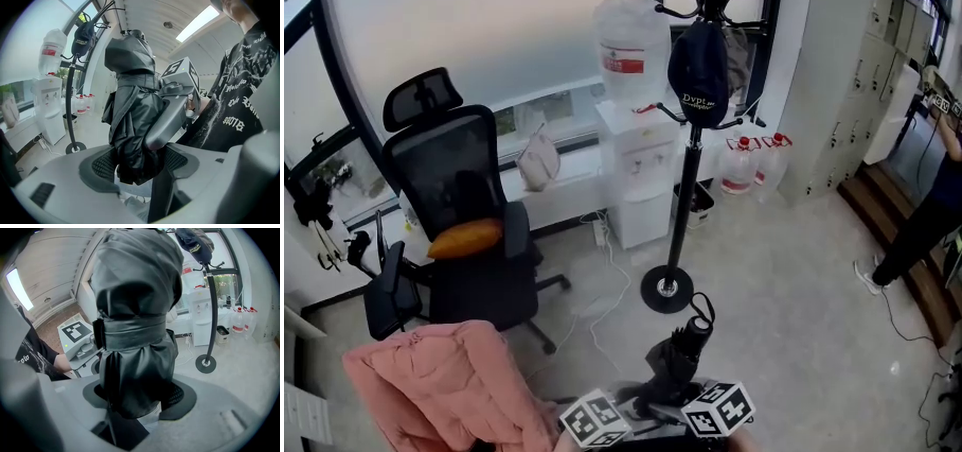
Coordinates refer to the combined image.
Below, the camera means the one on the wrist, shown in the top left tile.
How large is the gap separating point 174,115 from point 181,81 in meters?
0.076

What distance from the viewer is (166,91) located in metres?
0.134

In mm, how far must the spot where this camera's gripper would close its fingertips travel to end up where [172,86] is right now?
123

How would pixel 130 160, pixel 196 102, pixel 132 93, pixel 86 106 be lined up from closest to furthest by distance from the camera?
pixel 130 160, pixel 132 93, pixel 196 102, pixel 86 106

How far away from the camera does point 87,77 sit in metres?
1.306

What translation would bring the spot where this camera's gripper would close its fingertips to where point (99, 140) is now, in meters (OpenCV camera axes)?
(-0.659, 0.403, 0.809)

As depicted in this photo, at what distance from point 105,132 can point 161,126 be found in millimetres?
1272

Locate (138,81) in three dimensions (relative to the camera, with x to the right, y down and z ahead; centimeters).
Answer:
(-0.2, -4.6, 9.4)

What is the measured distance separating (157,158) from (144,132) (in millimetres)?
47

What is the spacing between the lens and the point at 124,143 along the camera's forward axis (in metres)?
0.088

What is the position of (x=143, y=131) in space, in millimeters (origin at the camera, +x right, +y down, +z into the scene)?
(5, 27, 91)

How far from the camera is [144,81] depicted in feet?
0.313

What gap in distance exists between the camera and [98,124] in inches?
48.54

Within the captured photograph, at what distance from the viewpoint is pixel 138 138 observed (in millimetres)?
87

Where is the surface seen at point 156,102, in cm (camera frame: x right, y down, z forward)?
(2.5, -1.4, 9.9)

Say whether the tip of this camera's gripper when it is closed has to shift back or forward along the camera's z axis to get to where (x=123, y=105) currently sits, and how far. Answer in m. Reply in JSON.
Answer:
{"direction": "back", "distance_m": 0.021}

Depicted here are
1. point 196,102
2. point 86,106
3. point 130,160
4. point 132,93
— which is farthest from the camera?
point 86,106

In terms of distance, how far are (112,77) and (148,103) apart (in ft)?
6.284

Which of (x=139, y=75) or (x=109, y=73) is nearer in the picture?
(x=139, y=75)

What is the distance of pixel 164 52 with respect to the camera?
7.203 ft

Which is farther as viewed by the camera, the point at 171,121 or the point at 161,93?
the point at 161,93

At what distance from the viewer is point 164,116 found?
0.097 meters

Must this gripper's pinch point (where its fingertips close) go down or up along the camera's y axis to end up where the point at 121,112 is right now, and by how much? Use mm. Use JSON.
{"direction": "up", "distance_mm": 52}

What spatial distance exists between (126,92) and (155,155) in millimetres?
104

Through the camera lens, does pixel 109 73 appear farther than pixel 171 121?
Yes

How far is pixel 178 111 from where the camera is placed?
0.320 ft

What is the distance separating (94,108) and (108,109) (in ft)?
5.880
